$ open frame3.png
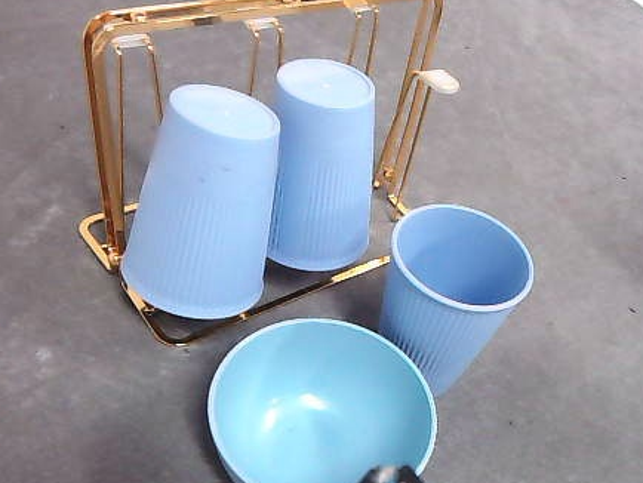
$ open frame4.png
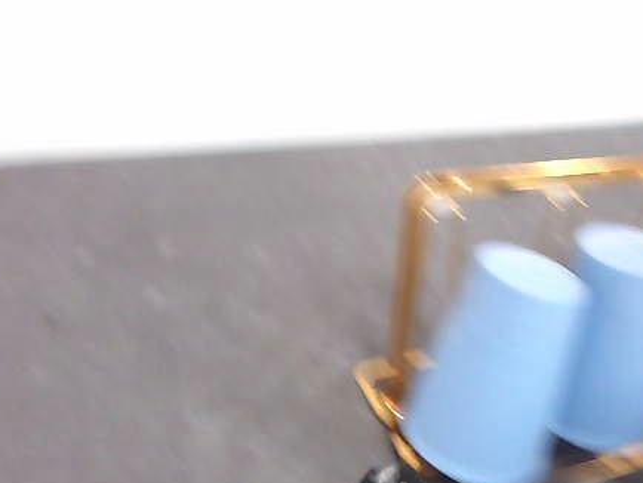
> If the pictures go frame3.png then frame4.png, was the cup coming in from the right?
no
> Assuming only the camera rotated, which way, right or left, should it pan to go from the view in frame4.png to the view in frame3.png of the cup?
right
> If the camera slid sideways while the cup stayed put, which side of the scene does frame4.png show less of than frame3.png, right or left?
right
